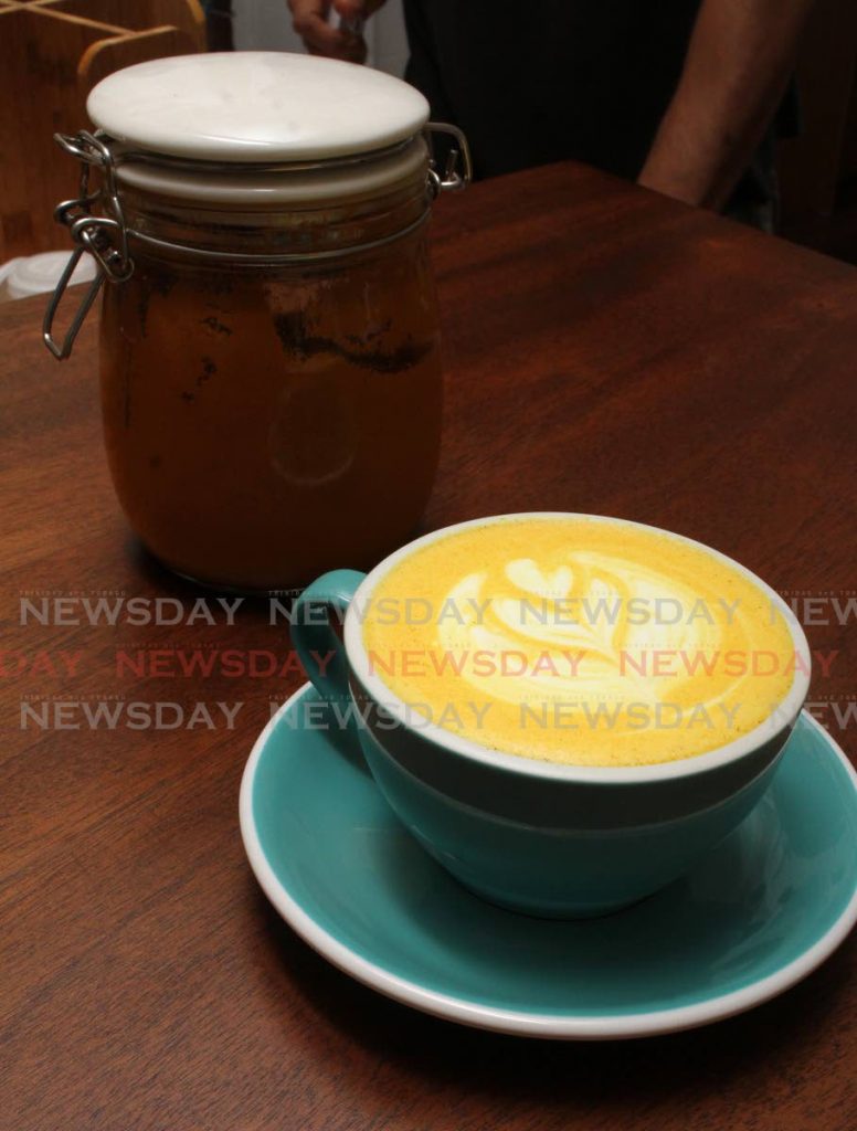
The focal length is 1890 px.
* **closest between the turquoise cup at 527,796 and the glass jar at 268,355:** The turquoise cup
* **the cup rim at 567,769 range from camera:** 418 mm
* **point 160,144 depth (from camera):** 497 mm
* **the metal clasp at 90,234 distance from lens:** 536 mm
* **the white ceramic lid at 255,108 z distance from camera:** 511 mm
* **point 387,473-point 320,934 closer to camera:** Point 320,934
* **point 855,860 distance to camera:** 459 mm
